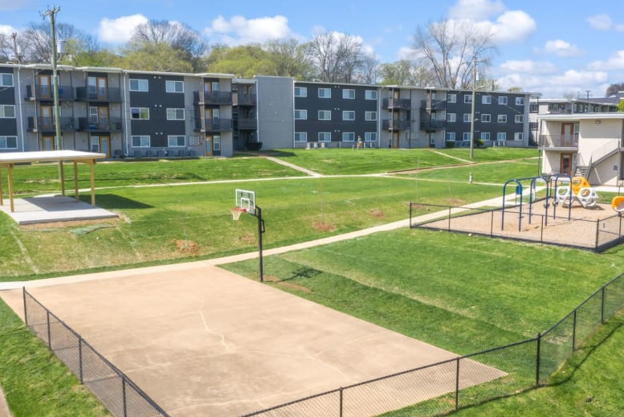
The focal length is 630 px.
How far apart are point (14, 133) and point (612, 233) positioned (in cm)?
5232

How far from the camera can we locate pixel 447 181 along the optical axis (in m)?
55.3

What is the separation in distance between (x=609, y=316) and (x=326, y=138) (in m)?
61.1

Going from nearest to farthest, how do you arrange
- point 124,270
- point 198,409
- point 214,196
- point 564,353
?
point 198,409 < point 564,353 < point 124,270 < point 214,196

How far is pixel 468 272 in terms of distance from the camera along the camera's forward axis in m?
25.2

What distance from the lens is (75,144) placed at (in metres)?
62.4

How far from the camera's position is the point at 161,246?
102 ft

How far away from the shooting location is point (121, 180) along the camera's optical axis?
163 ft

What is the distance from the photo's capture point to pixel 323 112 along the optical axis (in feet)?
259

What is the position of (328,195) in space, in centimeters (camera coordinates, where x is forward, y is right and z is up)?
(4483, 120, 91)

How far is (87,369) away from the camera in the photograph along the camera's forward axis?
52.1 feet

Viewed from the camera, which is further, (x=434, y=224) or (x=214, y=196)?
(x=214, y=196)

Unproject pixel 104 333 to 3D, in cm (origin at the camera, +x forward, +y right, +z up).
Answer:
(1907, -621, -374)

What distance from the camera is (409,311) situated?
848 inches

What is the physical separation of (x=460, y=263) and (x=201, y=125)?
45583mm

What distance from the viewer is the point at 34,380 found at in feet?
51.7

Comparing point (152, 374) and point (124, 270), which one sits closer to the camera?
point (152, 374)

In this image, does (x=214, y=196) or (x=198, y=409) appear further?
(x=214, y=196)

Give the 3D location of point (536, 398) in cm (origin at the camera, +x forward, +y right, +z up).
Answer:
(1480, 533, -453)

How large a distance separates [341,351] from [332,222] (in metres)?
20.4

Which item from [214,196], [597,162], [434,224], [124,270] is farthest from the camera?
[597,162]

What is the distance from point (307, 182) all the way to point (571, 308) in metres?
31.9

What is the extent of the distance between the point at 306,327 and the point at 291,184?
3072cm
